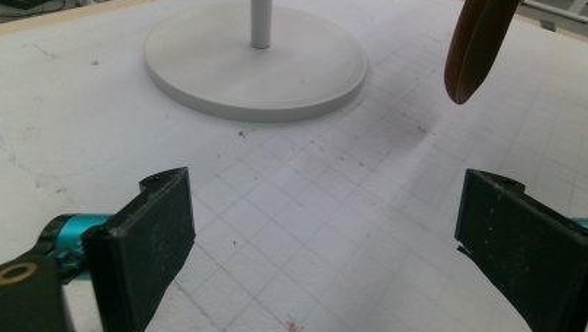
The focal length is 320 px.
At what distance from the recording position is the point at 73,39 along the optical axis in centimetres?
29.4

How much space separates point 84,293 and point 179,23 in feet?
0.875

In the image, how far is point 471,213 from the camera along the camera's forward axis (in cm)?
8.9

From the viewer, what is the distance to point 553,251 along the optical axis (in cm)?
6.2

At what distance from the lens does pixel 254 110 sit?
23.5 cm

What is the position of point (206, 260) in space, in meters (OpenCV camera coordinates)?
(-0.045, 0.049, 0.161)

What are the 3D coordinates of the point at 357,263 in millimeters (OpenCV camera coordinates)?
(34, 53, 170)

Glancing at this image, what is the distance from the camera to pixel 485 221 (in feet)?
0.272

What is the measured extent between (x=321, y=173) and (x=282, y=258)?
0.069 meters

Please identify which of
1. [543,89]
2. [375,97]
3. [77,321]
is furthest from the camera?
[543,89]

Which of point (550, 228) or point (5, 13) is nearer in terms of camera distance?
point (550, 228)

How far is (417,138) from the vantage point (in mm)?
250

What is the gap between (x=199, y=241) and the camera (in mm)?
168

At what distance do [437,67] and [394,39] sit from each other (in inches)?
2.63

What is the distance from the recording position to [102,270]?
61 mm

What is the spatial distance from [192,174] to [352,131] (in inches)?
4.89

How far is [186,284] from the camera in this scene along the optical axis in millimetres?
152

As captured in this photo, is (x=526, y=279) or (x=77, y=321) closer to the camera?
(x=526, y=279)

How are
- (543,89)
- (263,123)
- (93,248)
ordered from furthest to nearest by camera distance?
(543,89)
(263,123)
(93,248)

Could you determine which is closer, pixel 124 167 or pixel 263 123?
pixel 124 167

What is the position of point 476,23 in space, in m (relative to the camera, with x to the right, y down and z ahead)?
(0.106, -0.083, 0.182)

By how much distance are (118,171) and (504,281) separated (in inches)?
7.88

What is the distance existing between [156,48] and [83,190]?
15.1cm
